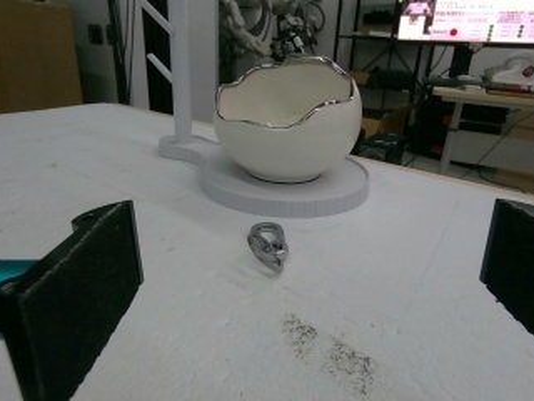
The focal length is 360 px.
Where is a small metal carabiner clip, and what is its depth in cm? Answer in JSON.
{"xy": [271, 249], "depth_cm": 24.3}
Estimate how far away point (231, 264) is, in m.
0.232
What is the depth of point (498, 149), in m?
1.616
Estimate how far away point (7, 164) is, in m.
0.378
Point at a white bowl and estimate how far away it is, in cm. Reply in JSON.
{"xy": [287, 109], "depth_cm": 37.8}
